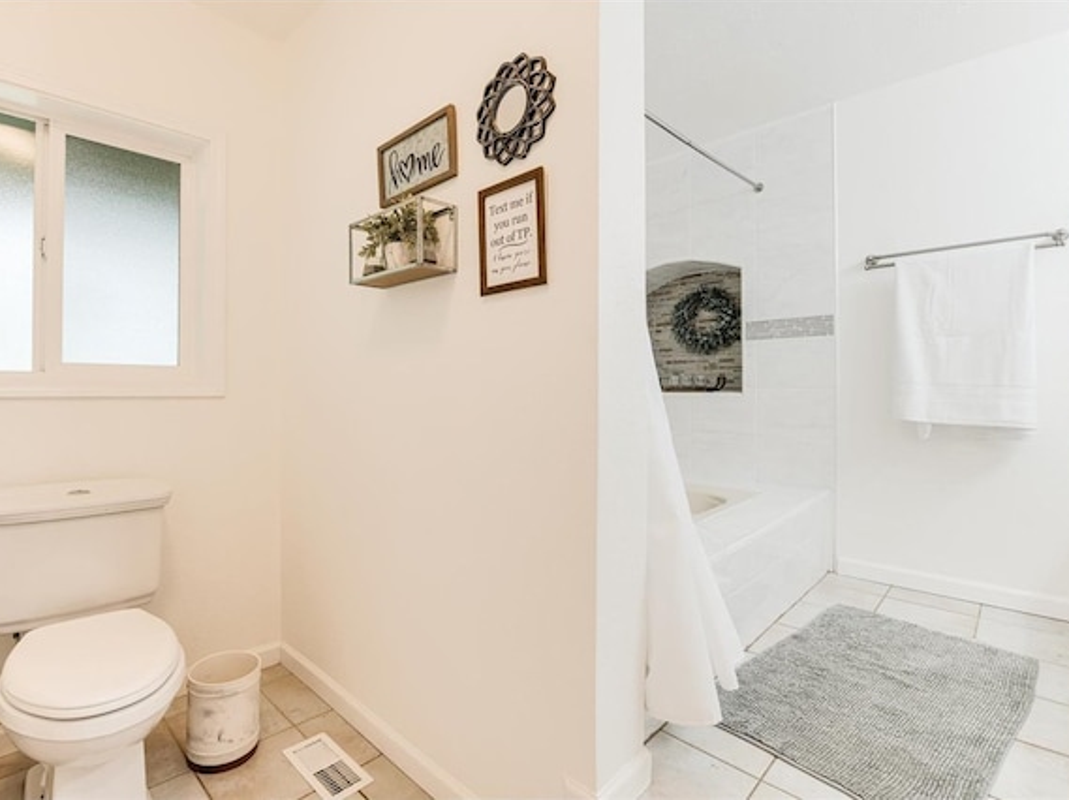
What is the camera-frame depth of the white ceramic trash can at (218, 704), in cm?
152.0
